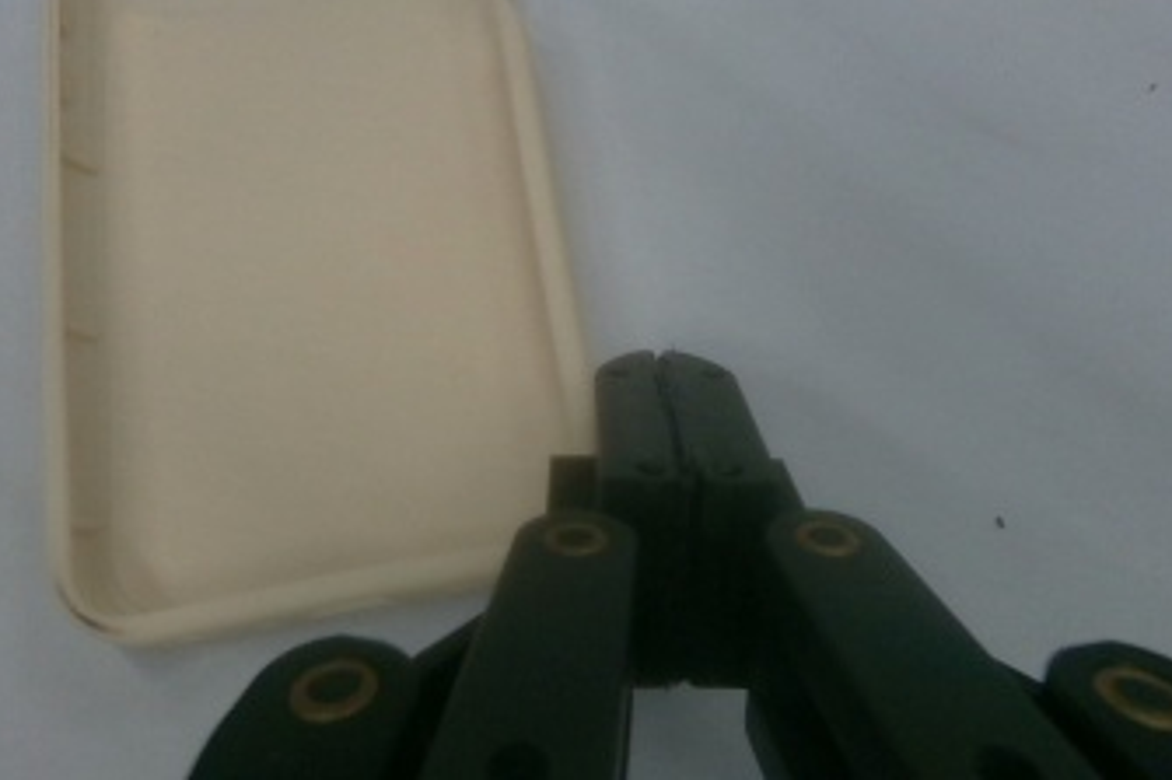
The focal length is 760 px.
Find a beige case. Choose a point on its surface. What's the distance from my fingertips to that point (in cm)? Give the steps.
Where the fingertips would meet: at (647, 403), depth ≈ 11.2 cm
Beige case: at (316, 369), depth ≈ 12.3 cm
Ahead = object depth - fingertip depth = 12.3 - 11.2 = 1.1 cm
Right of the fingertips ≈ -5.3 cm
Down from the fingertips ≈ -0.5 cm
Total distance = √(ahead² + right² + down²) = √(1.1² + (-5.3)² + (-0.5)²) = 5.4 cm
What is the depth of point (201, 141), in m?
0.135
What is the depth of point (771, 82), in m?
0.132
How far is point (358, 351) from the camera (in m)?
0.123
